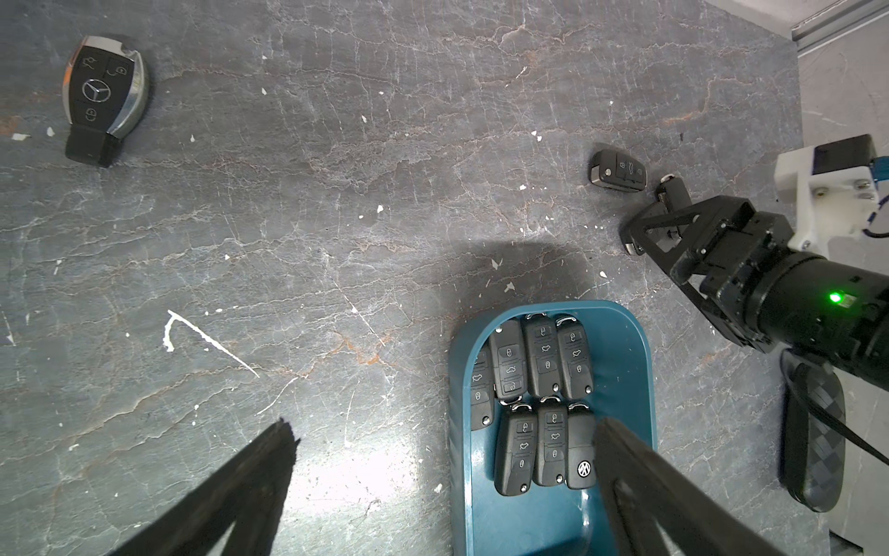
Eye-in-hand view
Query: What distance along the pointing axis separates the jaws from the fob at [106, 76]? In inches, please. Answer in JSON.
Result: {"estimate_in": 6.2}
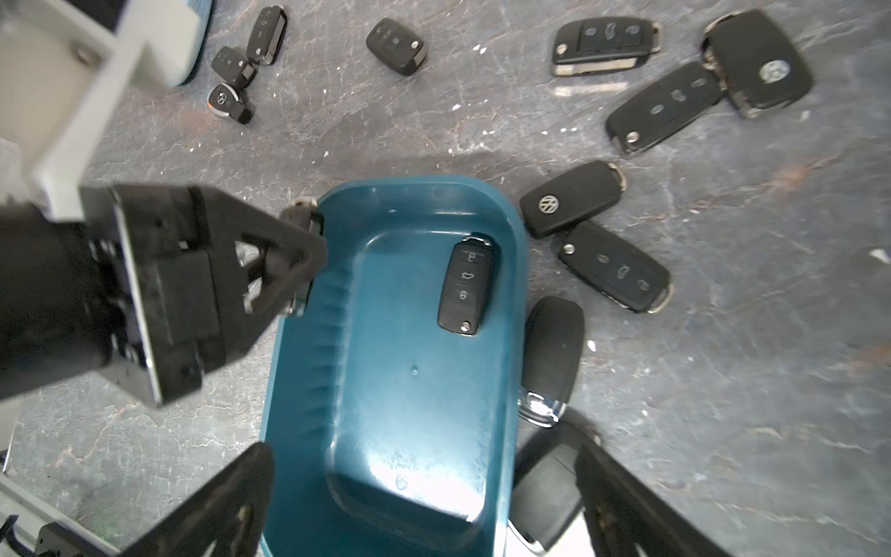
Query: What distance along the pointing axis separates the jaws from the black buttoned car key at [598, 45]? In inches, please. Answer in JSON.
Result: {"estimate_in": 8.1}
